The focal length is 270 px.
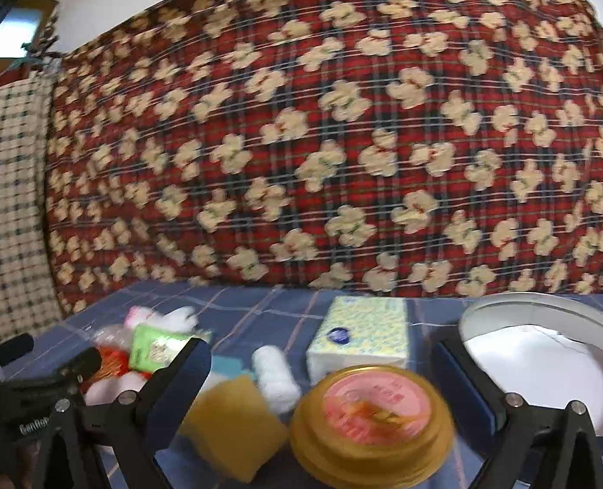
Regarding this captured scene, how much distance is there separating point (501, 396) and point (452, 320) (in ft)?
1.105

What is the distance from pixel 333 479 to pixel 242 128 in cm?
47.1

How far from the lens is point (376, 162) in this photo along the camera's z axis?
1.288ft

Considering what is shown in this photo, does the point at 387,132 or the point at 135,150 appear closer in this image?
the point at 387,132

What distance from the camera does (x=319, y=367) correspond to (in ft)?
0.766

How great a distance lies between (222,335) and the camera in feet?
1.120

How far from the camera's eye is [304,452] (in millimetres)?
128

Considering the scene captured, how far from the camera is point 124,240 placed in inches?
23.14

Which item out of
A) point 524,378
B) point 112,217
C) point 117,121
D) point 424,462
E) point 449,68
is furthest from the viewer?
point 112,217

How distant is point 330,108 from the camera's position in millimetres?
382

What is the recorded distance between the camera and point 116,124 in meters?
0.480

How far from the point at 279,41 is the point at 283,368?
52.1cm

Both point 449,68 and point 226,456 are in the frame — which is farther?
point 449,68

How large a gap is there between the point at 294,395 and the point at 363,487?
115 mm

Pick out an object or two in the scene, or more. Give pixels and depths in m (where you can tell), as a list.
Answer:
- pink lid (371, 423): 0.135 m
- round grey bin (577, 325)

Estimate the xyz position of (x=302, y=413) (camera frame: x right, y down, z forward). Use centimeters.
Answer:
(-0.1, 11.4, 15.4)

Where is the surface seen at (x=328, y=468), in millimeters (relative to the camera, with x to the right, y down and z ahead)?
(13, 129, 114)

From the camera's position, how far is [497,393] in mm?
57
